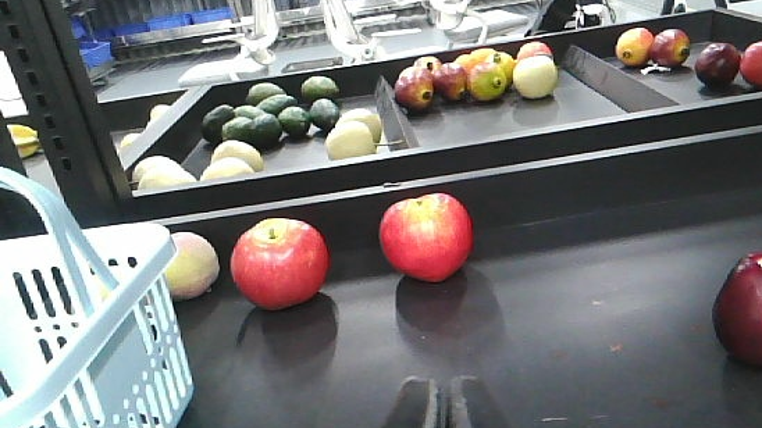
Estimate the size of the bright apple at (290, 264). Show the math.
Physical size ~ 9.8 cm
Opposite edges: (231, 264), (328, 264)
Apparent size = 328 - 231 = 97 px
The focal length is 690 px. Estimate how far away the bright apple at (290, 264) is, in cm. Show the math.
Distance = focal length * physical size / apparent size = 690 * 9.8 / 97 = 69.7 cm
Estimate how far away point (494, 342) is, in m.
0.624
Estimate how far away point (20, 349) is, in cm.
60.6
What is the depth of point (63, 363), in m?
0.390
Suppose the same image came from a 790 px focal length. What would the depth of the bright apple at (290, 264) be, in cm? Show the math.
Distance = focal length * physical size / apparent size = 790 * 9.8 / 97 = 79.8 cm
